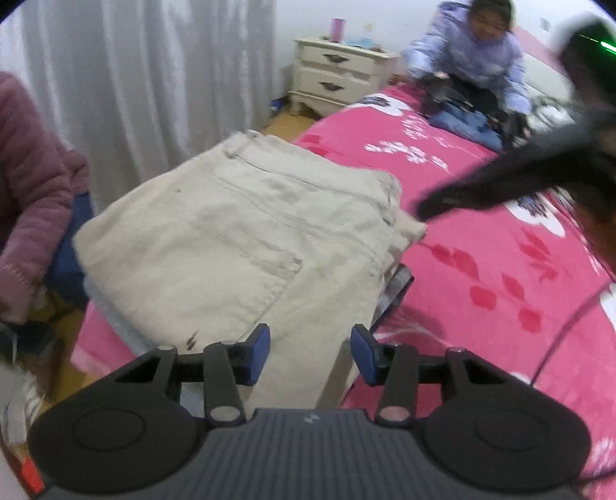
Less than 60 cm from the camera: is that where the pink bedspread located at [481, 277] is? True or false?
True.
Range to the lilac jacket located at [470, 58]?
About 78.0 cm.
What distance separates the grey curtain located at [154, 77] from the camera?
About 81.9 cm.
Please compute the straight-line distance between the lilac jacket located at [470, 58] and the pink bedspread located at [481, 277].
About 100.1 cm.
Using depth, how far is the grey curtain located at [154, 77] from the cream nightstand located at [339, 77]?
About 99.0 cm.
